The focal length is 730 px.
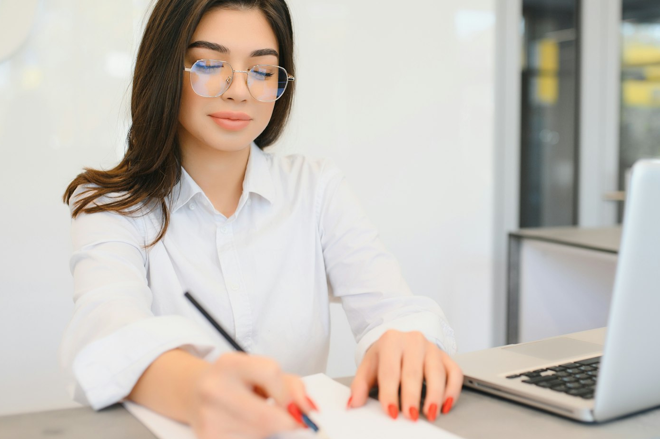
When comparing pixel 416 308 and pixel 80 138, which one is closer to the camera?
pixel 416 308

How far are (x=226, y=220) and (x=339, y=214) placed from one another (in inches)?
9.4

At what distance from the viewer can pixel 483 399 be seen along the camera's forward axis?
2.94ft

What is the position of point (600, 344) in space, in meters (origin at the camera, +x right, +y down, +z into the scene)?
(0.41, 0.19, 1.09)

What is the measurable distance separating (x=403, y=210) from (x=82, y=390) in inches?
92.6

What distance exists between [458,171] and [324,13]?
2.94ft

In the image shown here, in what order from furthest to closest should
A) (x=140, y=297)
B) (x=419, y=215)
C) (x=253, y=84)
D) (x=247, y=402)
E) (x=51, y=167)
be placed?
(x=419, y=215)
(x=51, y=167)
(x=253, y=84)
(x=140, y=297)
(x=247, y=402)

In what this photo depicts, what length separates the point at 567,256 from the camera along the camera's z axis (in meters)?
2.92

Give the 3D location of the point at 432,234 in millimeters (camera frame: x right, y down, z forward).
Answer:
(452, 65, 3213)

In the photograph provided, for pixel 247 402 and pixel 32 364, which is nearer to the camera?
pixel 247 402

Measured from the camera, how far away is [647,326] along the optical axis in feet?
2.38

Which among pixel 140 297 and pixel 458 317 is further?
pixel 458 317

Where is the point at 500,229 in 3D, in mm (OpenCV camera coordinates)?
(788, 46, 3343)

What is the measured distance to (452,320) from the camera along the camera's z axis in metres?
3.28

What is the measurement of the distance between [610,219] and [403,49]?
4.55 feet

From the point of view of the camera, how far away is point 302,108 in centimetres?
299

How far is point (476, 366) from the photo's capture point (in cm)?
98

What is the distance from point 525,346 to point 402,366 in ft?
0.93

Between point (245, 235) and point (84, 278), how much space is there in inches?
15.3

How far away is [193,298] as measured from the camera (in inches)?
52.3

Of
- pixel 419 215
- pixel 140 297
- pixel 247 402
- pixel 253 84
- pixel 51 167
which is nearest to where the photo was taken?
pixel 247 402

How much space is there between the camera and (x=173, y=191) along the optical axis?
4.61 feet

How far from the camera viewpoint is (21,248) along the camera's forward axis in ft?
8.81
